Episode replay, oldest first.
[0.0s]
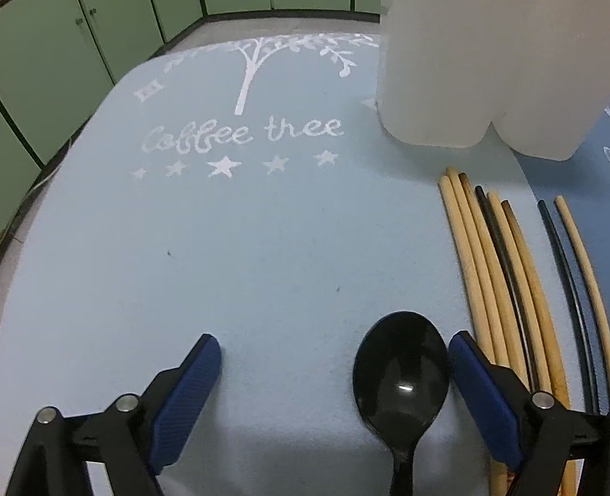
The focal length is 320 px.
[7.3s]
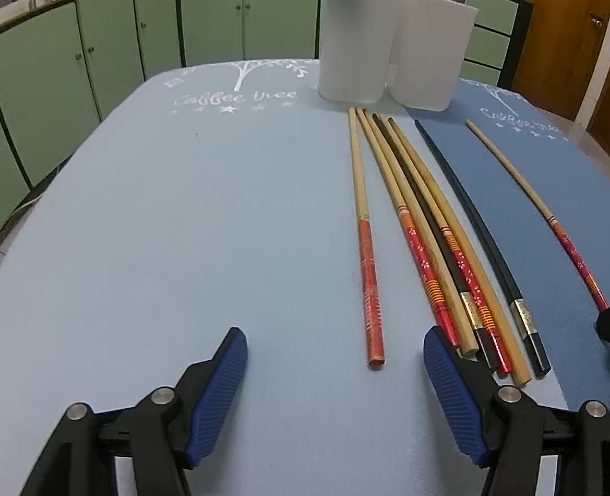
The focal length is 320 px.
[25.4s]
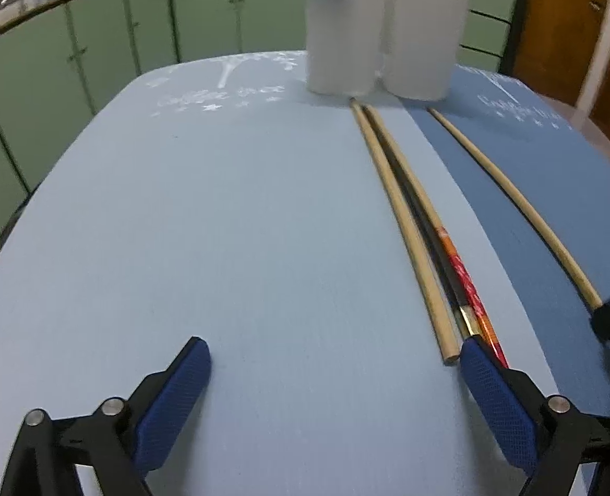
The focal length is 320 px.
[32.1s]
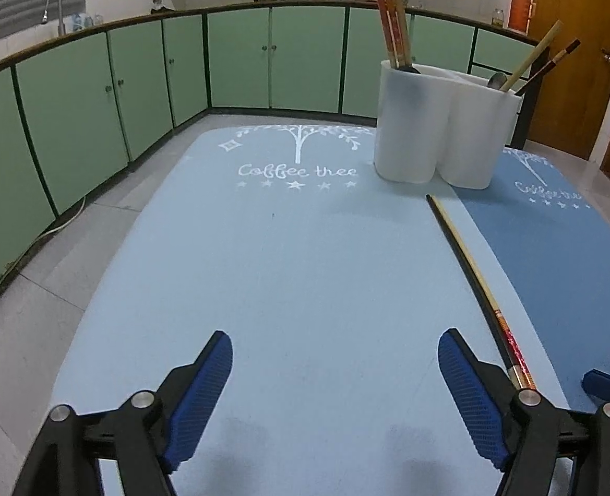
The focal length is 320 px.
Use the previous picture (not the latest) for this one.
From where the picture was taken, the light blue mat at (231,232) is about 16.1 cm away.
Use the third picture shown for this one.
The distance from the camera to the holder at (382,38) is 23.4 cm.
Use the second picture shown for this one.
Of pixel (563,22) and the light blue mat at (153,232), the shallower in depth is the light blue mat at (153,232).
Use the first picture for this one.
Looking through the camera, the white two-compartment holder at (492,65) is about 11.0 cm away.
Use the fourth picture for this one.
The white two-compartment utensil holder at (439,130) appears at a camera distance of 28.6 cm.
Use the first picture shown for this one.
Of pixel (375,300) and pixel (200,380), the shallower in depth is pixel (200,380).
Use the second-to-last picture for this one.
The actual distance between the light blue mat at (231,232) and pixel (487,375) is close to 13.1 cm.
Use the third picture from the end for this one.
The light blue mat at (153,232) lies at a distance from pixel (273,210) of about 7.1 cm.
